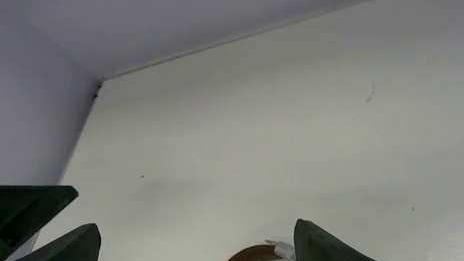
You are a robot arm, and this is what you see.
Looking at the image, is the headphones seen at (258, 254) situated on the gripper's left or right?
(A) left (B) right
(B) right
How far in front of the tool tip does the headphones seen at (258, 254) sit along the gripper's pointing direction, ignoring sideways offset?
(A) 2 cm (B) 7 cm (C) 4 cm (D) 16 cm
(D) 16 cm
